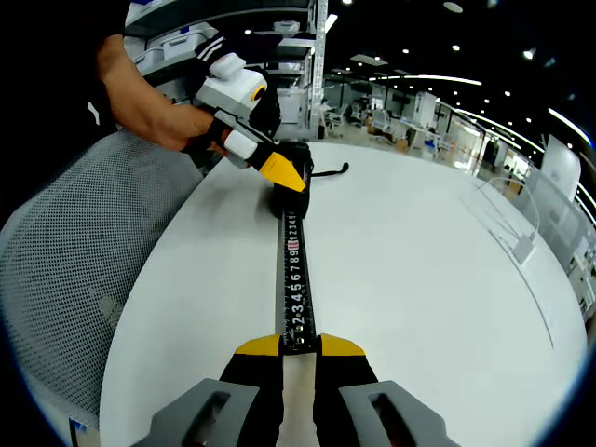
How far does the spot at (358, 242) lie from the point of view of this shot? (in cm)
22
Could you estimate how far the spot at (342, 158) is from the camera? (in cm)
45
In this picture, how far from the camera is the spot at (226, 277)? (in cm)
17
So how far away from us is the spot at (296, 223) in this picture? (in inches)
9
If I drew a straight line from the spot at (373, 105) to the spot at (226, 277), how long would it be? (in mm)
5810
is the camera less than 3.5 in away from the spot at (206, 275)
no
